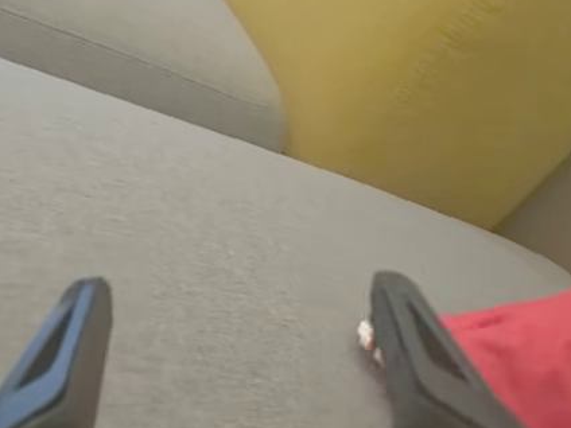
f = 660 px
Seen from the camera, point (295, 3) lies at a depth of seventy-nine centimetres.
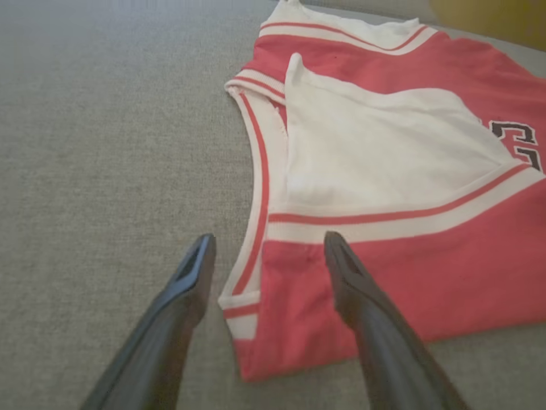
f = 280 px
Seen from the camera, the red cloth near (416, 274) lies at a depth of twelve centimetres.
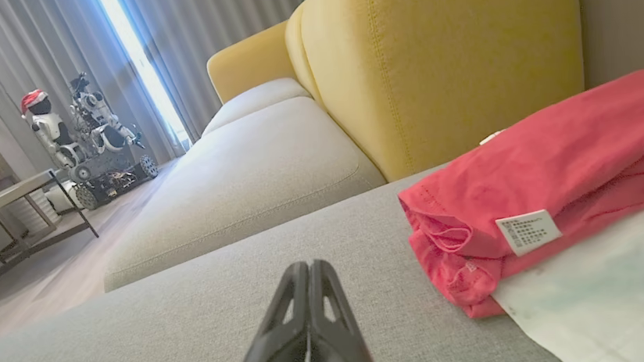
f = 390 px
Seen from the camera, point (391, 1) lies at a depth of fifty-four centimetres.
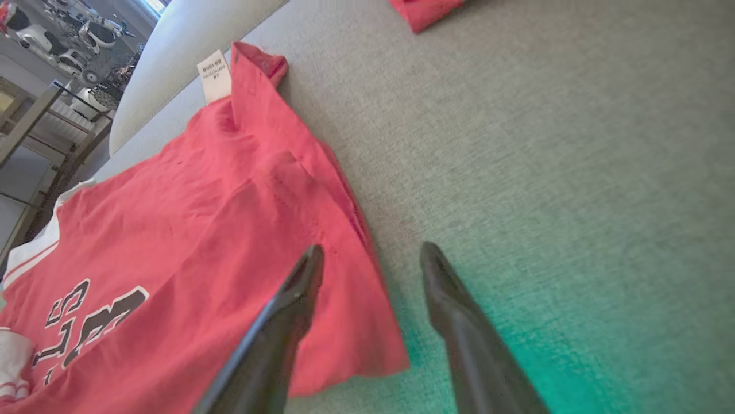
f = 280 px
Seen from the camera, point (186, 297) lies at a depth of fourteen centimetres.
